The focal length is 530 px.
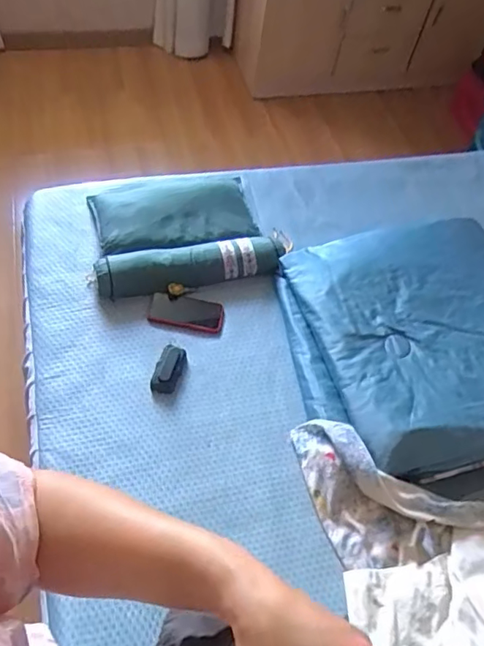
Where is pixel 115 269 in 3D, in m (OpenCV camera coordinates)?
(-0.288, -0.120, 1.183)

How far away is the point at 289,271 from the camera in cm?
122.9

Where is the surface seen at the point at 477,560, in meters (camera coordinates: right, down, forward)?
(0.412, 0.420, 0.946)

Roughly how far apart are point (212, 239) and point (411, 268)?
460mm

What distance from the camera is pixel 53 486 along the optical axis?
0.391 m

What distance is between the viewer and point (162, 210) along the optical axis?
127.4cm

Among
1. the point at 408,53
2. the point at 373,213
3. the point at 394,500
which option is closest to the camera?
the point at 394,500

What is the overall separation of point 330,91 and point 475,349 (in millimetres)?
1867

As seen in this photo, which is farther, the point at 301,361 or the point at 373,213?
the point at 373,213

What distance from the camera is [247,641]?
0.288 metres

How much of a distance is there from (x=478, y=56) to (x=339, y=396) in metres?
2.133

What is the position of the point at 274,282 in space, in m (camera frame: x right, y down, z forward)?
(0.073, -0.094, 1.245)

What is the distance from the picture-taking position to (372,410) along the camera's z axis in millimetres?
1008

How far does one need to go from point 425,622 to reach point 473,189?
120.0cm

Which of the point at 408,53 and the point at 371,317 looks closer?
the point at 371,317

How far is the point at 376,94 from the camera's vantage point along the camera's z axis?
2.614 meters

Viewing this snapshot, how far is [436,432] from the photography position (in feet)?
3.209

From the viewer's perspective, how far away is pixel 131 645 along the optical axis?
80.5 cm

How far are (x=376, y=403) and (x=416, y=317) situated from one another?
0.226 m

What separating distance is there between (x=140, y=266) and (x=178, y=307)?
12.8cm

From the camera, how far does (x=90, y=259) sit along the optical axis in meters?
1.212

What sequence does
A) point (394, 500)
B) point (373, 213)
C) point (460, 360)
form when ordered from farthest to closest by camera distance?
point (373, 213) → point (460, 360) → point (394, 500)

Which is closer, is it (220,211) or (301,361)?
(301,361)
